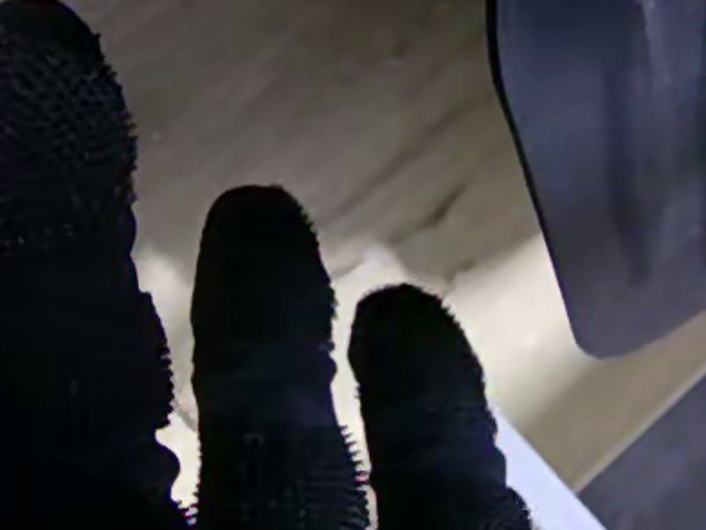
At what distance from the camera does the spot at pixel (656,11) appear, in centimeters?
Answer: 8.8
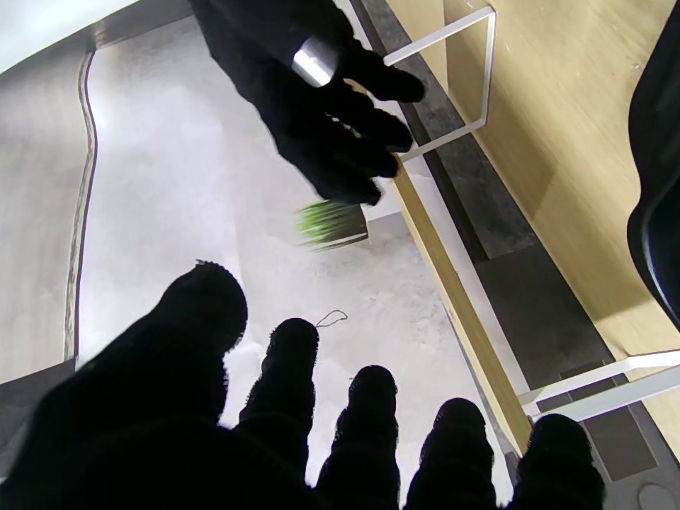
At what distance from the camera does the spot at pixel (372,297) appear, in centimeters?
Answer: 56.1
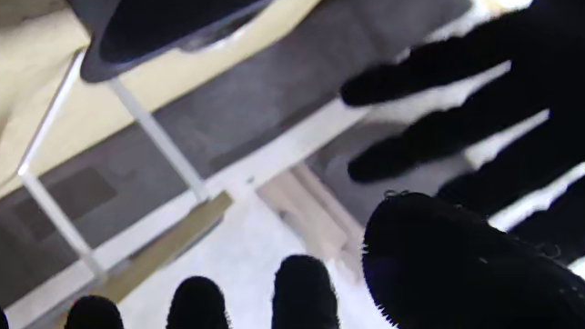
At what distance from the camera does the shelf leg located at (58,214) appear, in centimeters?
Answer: 48.8
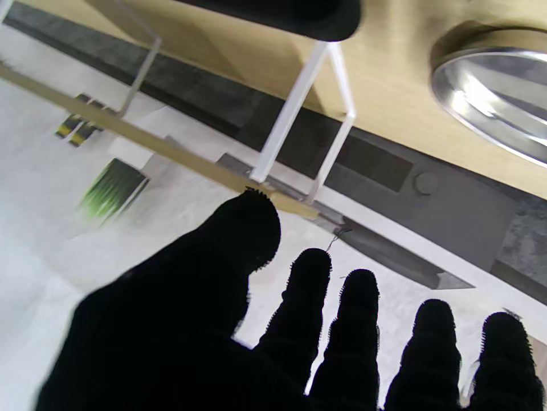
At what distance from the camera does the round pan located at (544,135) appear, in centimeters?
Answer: 22.9
